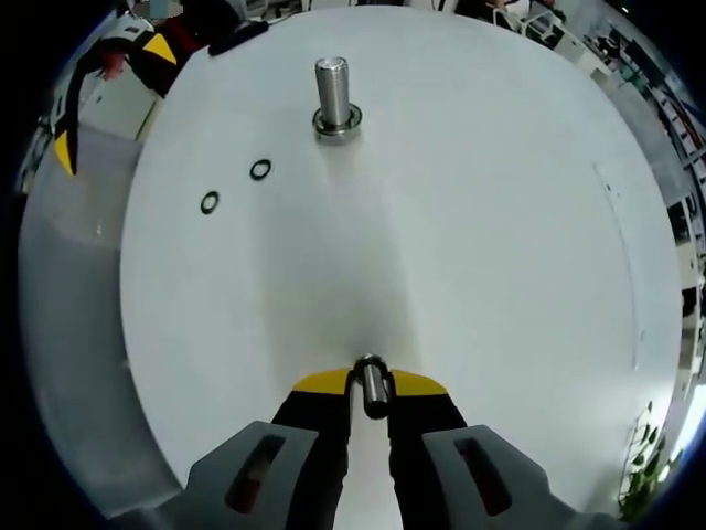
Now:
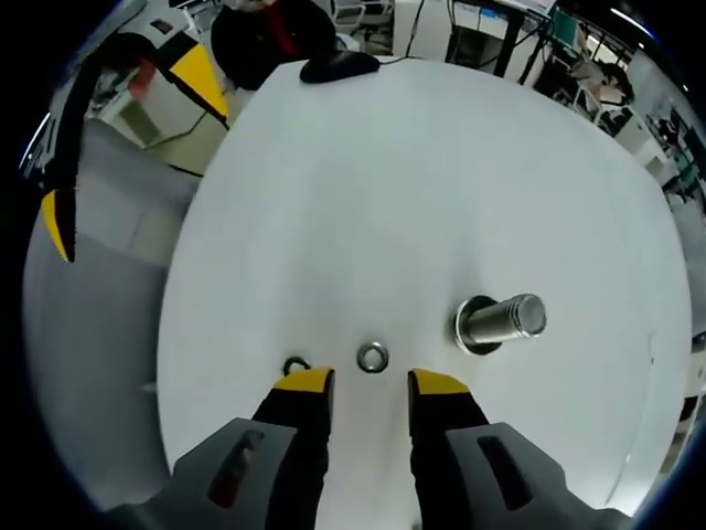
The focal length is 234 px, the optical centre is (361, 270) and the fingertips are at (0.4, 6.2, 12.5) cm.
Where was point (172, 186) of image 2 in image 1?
[126, 150]
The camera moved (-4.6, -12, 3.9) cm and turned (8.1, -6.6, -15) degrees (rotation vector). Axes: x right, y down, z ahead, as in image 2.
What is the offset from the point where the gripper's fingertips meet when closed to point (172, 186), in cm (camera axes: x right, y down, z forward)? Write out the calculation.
Same point in image 1: (126, 150)
Lens distortion: too large to triangulate
Depth by eye: about 16.9 cm
Right of the camera: about -19.3 cm
Down from the camera: about -8.6 cm
From the fingertips = (right, down, depth) - fingertips = (-19.3, -8.6, 16.9) - (0.4, 6.2, 12.5) = (-19.7, -14.8, 4.4) cm
Would the fingertips close on that exact spot? no
